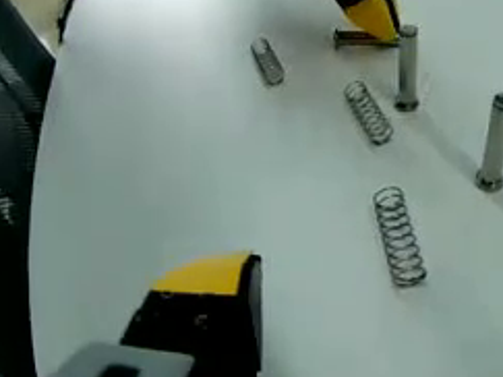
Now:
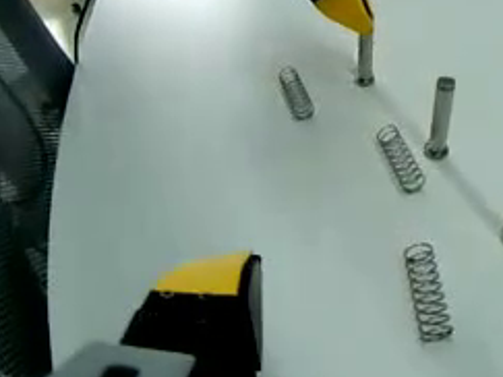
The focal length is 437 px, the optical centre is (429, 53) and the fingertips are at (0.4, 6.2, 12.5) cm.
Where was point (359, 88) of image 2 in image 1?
[328, 51]
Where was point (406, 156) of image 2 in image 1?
[374, 110]
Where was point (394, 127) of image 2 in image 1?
[360, 82]
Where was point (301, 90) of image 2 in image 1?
[272, 58]
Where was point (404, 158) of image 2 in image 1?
[372, 112]
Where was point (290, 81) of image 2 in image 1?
[262, 51]
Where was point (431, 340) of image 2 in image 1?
[405, 286]
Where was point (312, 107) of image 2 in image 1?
[283, 73]
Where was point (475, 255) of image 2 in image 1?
[447, 202]
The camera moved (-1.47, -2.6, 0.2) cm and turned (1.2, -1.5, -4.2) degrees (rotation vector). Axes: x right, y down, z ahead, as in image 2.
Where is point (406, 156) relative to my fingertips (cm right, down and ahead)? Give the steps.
Same point in image 1: (374, 110)
Lens distortion: small
With the camera's turn undone = (374, 110) rotated by (-1.2, 1.5, 4.2) degrees = (381, 115)
Disparity in y = 115 - 156 = -41 px
Pixels from centre = 115 - 53 = 62 px
Depth = (focal length * move down - pixels from centre * move ahead) / disparity = (437 * (-2.6) - 62 * 0.2) / (-41) = (-1136.2 - 12.4) / (-41) = -1148.6 / (-41) = 28.0 cm
Right of the camera = (x - centre x) * depth / focal length = (406 - 429) * 28.0 / 437 = -1.5 cm
Down from the camera = (y - centre y) * depth / focal length = (156 - 53) * 28.0 / 437 = 6.6 cm
From the fingertips = (right, down, depth) - fingertips = (-1.5, 6.6, 28.0) - (0.4, 6.2, 12.5) = (-1.9, 0.4, 15.5) cm
Would the fingertips close on that exact spot? no
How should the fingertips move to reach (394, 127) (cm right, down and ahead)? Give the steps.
Same point in image 1: (360, 82)
Lens distortion: small
With the camera's turn undone = (360, 82) rotated by (-1.2, 1.5, 4.2) degrees = (369, 86)
Disparity in y = 86 - 127 = -41 px
Pixels from centre = 86 - 53 = 33 px
Depth = (focal length * move down - pixels from centre * move ahead) / disparity = (437 * (-2.6) - 33 * 0.2) / (-41) = (-1136.2 - 6.6) / (-41) = -1142.8 / (-41) = 27.9 cm
Right of the camera = (x - centre x) * depth / focal length = (394 - 429) * 27.9 / 437 = -2.2 cm
Down from the camera = (y - centre y) * depth / focal length = (127 - 53) * 27.9 / 437 = 4.7 cm
From the fingertips = (right, down, depth) - fingertips = (-2.2, 4.7, 27.9) - (0.4, 6.2, 12.5) = (-2.6, -1.5, 15.4) cm
Would the fingertips close on that exact spot? no
